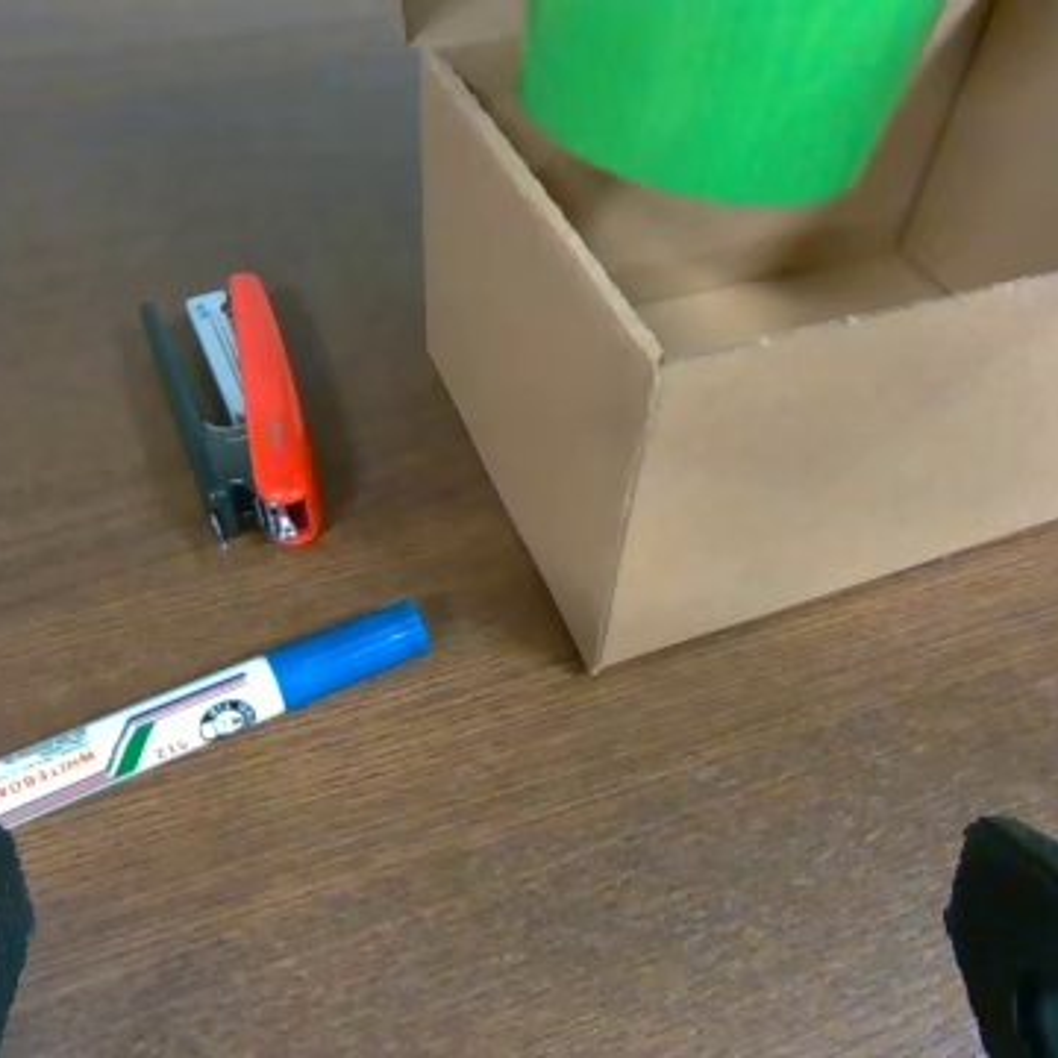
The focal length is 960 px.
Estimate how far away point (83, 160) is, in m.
0.385
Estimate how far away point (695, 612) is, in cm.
23.5
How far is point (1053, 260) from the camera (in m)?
0.301
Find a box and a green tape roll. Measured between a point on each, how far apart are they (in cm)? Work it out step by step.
Box: pixel (789, 398), depth ≈ 17.7 cm
Green tape roll: pixel (724, 98), depth ≈ 18.6 cm
Gap in the image plane ≈ 6.1 cm
Depth gap = 18.6 - 17.7 = 0.9 cm
Distance = √(gap in the image plane² + depth gap²) = √(6.1² + 0.9²) = 6.2 cm
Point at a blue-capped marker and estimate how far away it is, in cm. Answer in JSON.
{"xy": [142, 736], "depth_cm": 21.4}
